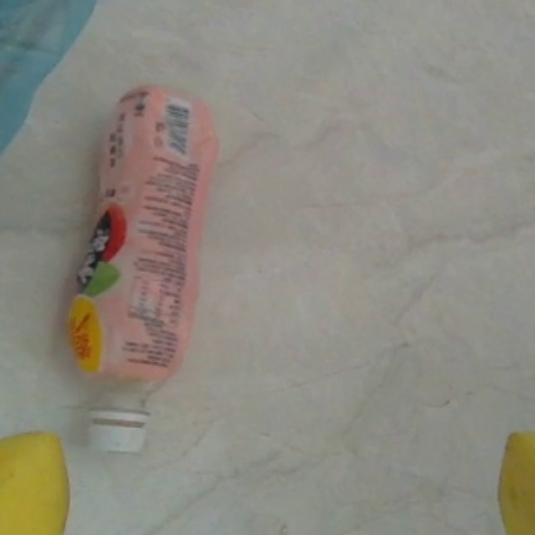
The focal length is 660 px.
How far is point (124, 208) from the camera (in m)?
0.362
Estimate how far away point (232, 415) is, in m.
0.417
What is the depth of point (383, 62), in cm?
56.0
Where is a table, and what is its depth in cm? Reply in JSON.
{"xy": [457, 235], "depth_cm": 54.4}
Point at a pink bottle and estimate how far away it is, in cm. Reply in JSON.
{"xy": [148, 235], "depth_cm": 35.7}
